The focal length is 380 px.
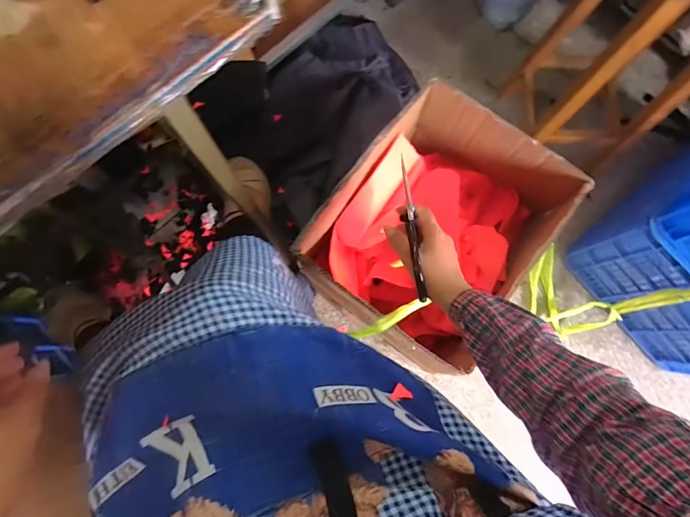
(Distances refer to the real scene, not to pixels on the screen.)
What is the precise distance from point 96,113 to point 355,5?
3.665ft

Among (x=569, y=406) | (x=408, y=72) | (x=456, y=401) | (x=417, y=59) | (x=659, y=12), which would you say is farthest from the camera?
(x=417, y=59)

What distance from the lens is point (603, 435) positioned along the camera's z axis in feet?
1.026

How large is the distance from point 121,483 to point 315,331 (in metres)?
0.223

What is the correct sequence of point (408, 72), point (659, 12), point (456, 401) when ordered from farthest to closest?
point (408, 72) > point (456, 401) > point (659, 12)

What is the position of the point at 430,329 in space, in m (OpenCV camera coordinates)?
(0.158, 0.131, 0.700)

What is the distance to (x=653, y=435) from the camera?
0.282 meters

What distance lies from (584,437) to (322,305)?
0.709 metres

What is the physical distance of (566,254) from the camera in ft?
3.291

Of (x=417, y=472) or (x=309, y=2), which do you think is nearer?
(x=417, y=472)

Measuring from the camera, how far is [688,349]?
0.836 metres

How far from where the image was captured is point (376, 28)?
42.43 inches

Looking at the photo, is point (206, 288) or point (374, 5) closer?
point (206, 288)

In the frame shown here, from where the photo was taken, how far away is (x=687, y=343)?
0.828 metres

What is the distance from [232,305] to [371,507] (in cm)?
21.1

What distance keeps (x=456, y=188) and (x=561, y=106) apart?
0.482 metres

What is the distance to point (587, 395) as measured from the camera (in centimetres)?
33.8

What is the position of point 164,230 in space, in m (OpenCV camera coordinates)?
(-0.486, -0.076, 1.020)

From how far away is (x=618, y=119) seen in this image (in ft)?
3.204

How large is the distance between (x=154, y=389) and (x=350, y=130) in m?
0.870

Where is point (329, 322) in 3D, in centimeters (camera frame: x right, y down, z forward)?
(-4.0, 16.7, 99.2)

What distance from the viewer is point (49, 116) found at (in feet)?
0.850

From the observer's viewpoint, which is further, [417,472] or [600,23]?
[600,23]
